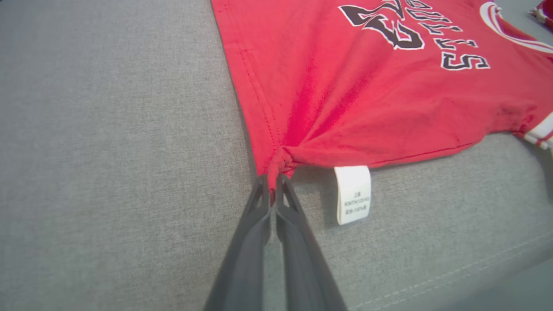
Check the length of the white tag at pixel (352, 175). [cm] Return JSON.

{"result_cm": 3.1}

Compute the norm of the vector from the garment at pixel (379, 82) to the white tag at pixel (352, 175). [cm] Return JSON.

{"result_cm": 9.7}

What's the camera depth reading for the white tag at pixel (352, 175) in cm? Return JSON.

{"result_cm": 12.0}

